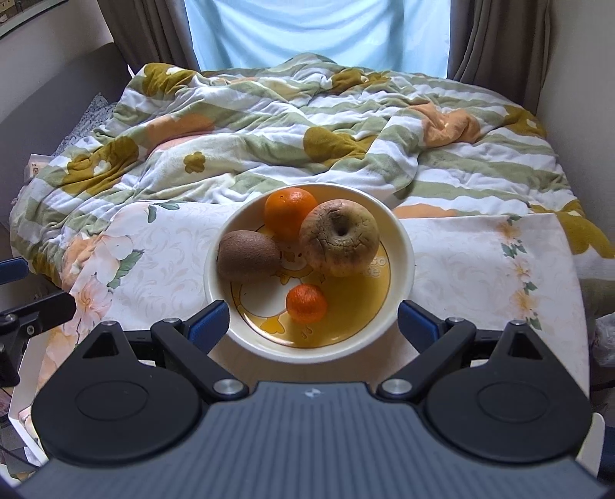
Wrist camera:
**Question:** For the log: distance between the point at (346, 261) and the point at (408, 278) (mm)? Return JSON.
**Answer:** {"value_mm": 57}

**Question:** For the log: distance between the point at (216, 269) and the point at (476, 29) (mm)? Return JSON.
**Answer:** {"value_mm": 1282}

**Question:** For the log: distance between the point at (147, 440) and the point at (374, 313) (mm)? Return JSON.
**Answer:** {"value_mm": 228}

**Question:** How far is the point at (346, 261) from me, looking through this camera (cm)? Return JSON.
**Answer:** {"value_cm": 23.4}

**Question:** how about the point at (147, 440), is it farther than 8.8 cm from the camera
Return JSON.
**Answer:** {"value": false}

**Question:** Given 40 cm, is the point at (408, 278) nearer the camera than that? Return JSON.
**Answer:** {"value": true}

